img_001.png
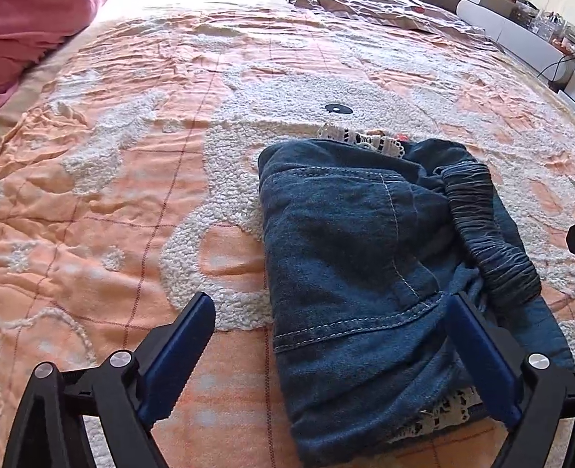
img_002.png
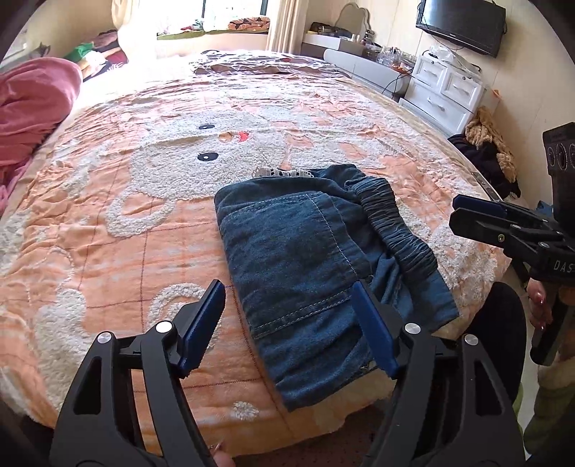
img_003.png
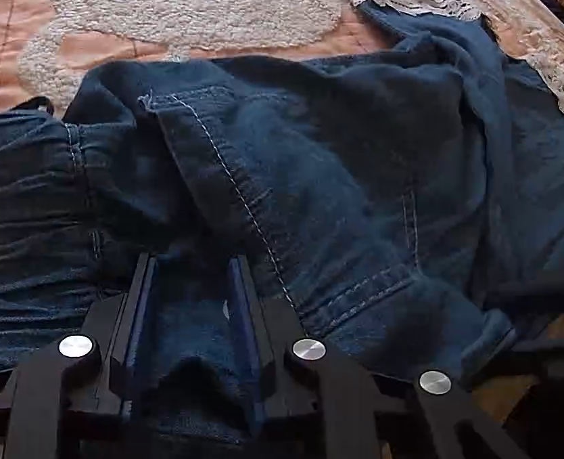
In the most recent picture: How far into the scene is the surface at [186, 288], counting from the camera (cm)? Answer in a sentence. Measured from the camera, the surface at [186, 288] is 11.4 cm away.
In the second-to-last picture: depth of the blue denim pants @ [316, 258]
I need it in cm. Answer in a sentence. From where the picture was taken, the blue denim pants @ [316, 258] is about 14.5 cm away.
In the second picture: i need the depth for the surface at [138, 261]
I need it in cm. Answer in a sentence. The surface at [138, 261] lies at roughly 17.2 cm from the camera.
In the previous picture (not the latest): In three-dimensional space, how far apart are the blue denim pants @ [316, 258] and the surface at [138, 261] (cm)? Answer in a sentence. A string stretched from the blue denim pants @ [316, 258] to the surface at [138, 261] would measure 16.1 cm.
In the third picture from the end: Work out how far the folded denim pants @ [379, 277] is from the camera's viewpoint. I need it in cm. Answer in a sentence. In camera coordinates, the folded denim pants @ [379, 277] has a depth of 14.1 cm.
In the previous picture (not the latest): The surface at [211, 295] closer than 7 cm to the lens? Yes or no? no
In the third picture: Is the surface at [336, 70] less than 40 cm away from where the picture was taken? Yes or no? yes
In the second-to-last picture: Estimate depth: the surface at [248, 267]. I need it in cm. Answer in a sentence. The surface at [248, 267] is at a depth of 15.0 cm.
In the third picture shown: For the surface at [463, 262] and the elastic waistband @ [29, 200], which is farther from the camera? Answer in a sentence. For the surface at [463, 262] versus the elastic waistband @ [29, 200], the deeper object is the surface at [463, 262].
